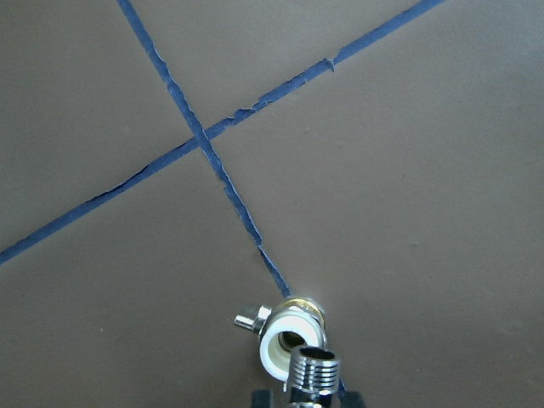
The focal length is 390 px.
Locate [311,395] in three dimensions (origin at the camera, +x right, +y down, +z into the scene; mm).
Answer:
(14, 72, 147)

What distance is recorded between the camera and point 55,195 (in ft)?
1.148

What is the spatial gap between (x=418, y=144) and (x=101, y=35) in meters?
0.297

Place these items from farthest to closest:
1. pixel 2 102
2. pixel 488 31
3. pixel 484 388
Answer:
pixel 2 102 → pixel 488 31 → pixel 484 388

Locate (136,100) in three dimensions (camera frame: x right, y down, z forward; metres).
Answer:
(-0.121, -0.091, 0.349)

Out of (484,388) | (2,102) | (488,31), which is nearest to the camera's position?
(484,388)

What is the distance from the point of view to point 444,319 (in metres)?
0.307

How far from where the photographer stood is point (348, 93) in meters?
0.329

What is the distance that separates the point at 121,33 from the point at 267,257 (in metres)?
0.241

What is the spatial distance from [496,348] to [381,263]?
0.107m

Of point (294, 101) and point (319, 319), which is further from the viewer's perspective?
point (294, 101)

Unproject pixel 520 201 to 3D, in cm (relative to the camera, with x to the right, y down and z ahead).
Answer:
(19.4, -0.1, 30.8)

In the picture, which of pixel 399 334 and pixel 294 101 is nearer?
pixel 399 334

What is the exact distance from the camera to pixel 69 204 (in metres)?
0.348

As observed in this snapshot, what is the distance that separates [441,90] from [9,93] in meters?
0.384

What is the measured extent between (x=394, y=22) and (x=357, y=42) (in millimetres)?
35

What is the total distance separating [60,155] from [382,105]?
0.285m

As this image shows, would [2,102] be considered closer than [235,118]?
No

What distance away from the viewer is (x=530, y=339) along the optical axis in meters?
0.299

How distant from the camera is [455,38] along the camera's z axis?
0.324 m

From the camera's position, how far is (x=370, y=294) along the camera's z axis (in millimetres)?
315

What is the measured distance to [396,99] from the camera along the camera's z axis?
325 millimetres

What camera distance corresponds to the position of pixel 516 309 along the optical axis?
30.2 cm
